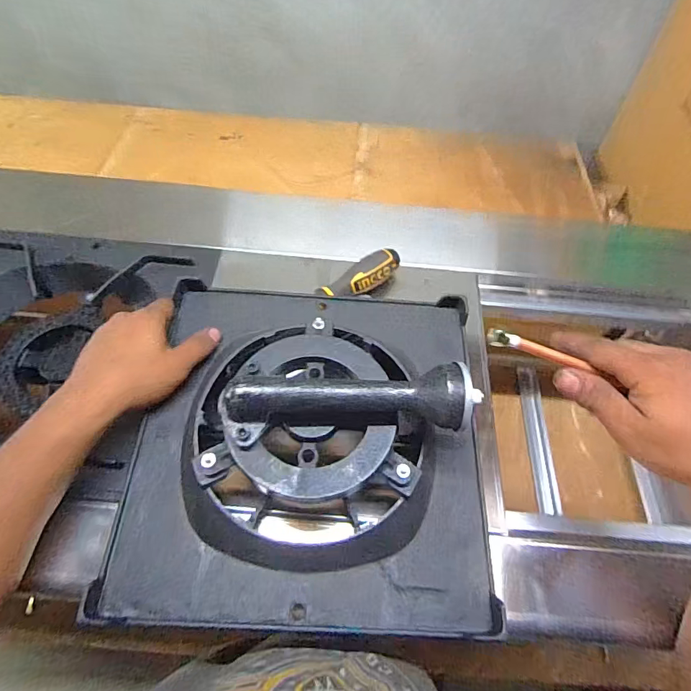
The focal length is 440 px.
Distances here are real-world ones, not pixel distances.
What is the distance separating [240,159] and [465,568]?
3.317 ft

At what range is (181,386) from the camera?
0.395 m

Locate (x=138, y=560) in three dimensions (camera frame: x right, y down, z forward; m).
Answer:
(-0.160, 0.166, 0.336)

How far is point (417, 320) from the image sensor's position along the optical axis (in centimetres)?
45.6

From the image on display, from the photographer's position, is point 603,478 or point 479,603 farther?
point 603,478

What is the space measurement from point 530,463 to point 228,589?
0.545 metres

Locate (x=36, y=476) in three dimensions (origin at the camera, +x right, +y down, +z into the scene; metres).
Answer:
(-0.225, 0.096, 0.318)

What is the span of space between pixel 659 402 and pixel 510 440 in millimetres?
482

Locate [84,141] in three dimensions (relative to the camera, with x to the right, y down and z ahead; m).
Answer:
(-0.656, -0.512, 1.099)

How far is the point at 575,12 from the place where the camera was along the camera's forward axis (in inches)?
37.29

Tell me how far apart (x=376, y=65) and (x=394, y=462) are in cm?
105.4

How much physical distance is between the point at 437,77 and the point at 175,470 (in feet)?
3.566

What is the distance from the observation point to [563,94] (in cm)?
108.0

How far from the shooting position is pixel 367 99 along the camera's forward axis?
112.5cm

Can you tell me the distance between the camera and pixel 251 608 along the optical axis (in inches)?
12.79

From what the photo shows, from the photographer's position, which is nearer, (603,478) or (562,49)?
(603,478)

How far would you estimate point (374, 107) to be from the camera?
113.7cm

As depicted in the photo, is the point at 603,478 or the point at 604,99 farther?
the point at 604,99

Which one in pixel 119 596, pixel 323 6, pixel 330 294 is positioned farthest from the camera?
pixel 323 6

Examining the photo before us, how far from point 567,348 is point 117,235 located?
511 mm

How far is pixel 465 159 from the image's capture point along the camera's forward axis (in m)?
1.128

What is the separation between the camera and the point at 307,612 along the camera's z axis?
1.063 ft

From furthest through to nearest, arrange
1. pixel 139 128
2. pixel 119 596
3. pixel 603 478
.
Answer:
pixel 139 128 > pixel 603 478 > pixel 119 596
